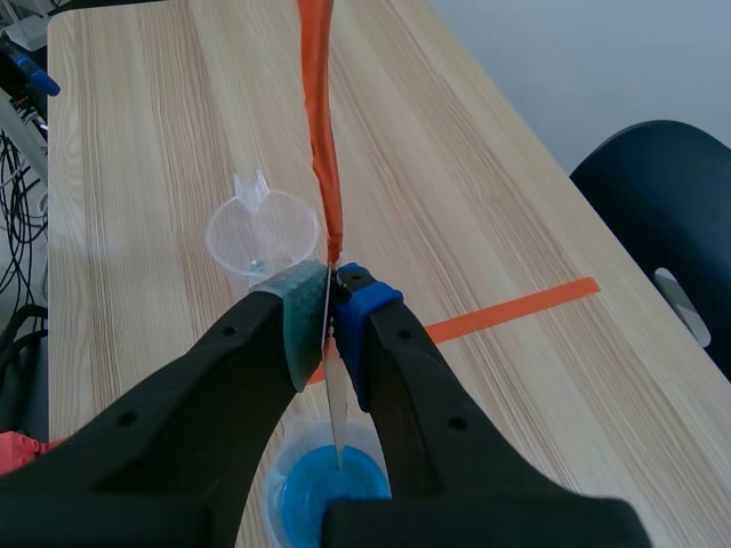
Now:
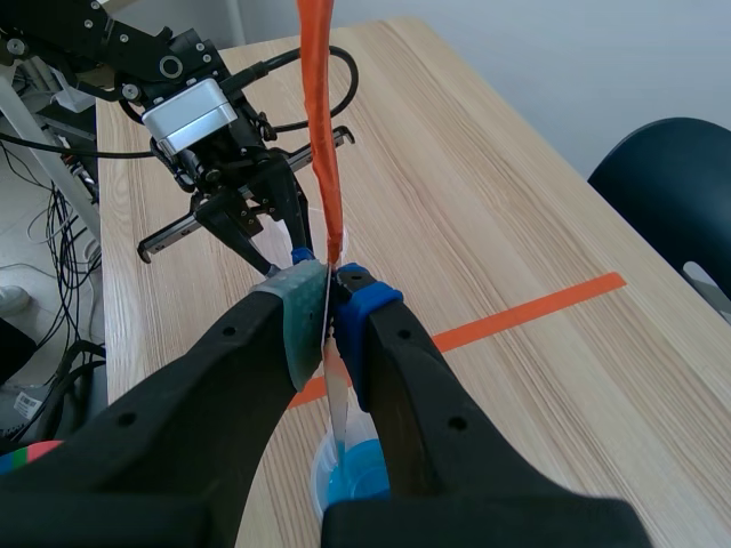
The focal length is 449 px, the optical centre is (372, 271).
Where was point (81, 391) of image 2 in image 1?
[27, 362]
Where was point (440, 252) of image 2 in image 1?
[414, 244]
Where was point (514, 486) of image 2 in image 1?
on the gripper
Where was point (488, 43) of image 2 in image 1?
[481, 18]
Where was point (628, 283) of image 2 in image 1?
[602, 290]
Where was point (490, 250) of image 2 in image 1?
[466, 245]
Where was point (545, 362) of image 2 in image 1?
[512, 367]
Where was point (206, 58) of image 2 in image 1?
moved
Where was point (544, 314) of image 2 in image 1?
[515, 317]
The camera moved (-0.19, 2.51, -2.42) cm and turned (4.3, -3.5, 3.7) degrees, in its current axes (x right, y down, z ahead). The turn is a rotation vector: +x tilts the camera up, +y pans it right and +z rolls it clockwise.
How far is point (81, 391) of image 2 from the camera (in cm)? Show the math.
In image 1: (27, 362)
Lens distortion: too large to triangulate
Depth ≈ 66.5 cm
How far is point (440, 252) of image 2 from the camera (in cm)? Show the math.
In image 1: (414, 244)
Lens distortion: small
Corrected for the turn = (414, 244) rotated by (-4.3, 3.5, -3.7) degrees = (441, 274)
Parallax in y = 274 − 252 = 22 px
Pixels from centre = 274 − 271 = 3 px
Depth = (focal length × move down − pixels from centre × move ahead) / parallax = (449 × 2.51 − 3 × (-2.42)) / 22 = (1126.99 − (-7.26)) / 22 = 1134.25 / 22 = 51.6 cm
